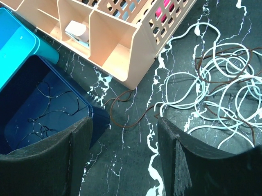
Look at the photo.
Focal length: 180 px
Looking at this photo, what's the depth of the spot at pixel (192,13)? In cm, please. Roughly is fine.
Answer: 30 cm
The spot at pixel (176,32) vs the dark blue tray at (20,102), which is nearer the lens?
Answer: The spot at pixel (176,32)
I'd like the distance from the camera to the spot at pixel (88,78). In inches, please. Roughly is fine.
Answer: 13 in
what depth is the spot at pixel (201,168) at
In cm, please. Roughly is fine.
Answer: 6 cm
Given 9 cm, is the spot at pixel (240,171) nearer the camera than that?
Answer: Yes
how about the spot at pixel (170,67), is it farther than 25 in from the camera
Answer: No
